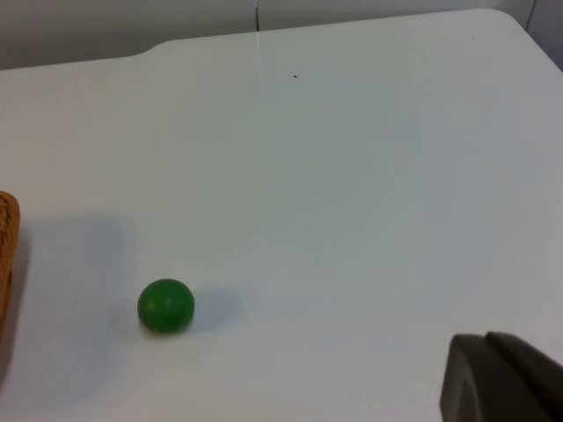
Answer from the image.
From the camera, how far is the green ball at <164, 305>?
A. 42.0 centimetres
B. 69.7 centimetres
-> A
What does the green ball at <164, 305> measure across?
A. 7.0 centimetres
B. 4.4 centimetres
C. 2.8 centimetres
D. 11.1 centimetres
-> B
